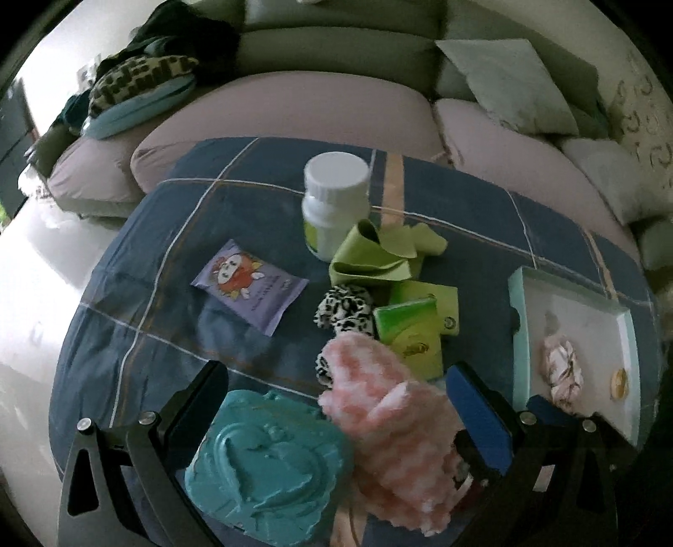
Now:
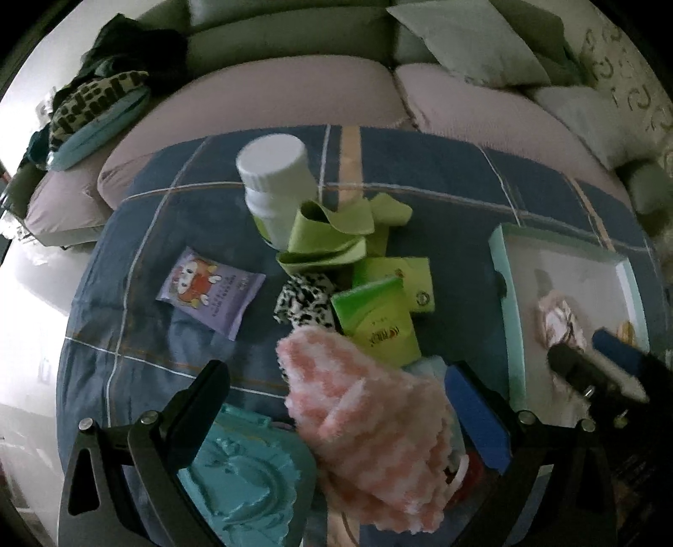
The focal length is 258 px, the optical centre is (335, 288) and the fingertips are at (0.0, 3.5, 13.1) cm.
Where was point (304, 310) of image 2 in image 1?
[349, 317]
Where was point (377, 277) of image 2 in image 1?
[411, 298]
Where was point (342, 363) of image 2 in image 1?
[383, 368]
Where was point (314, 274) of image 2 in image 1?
[357, 287]
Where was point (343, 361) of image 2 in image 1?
[384, 366]
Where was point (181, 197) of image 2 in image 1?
[227, 190]
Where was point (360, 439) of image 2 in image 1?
[393, 436]
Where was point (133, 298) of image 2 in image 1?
[166, 279]
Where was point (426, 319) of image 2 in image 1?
[449, 342]
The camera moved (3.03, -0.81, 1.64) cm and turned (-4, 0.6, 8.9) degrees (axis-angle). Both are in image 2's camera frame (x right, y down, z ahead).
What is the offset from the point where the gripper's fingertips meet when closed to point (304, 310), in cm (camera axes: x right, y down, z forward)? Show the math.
Same point in image 1: (349, 317)
Lens distortion: small
Corrected for the turn = (349, 317) rotated by (4, -0.6, -8.9) degrees = (349, 297)
Parallax in x = 349 - 304 = 45 px
Pixels from centre = 349 - 335 = 14 px
Depth = (focal length * move right - pixels from centre * move ahead) / parallax = (258 * 3.03 - 14 * 1.64) / 45 = (781.74 - 22.96) / 45 = 758.78 / 45 = 16.9 cm
Right of the camera = (x - centre x) * depth / focal length = (304 - 335) * 16.9 / 258 = -2.0 cm
Down from the camera = (y - centre y) * depth / focal length = (310 - 288) * 16.9 / 258 = 1.4 cm
Offset = (right, down, depth) - fingertips = (-2.0, 1.4, 16.9) - (0.0, 3.5, 13.1) = (-2.0, -2.1, 3.8) cm
Between the fingers? no
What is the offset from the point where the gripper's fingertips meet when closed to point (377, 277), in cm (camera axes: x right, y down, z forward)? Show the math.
Same point in image 1: (411, 298)
Lens distortion: too large to triangulate
Depth: about 19.7 cm
Right of the camera = (x - centre x) * depth / focal length = (377 - 335) * 19.7 / 258 = 3.2 cm
Down from the camera = (y - centre y) * depth / focal length = (277 - 288) * 19.7 / 258 = -0.8 cm
Offset = (right, down, depth) - fingertips = (3.2, -0.8, 19.7) - (0.0, 3.5, 13.1) = (3.2, -4.3, 6.6) cm
Between the fingers? no
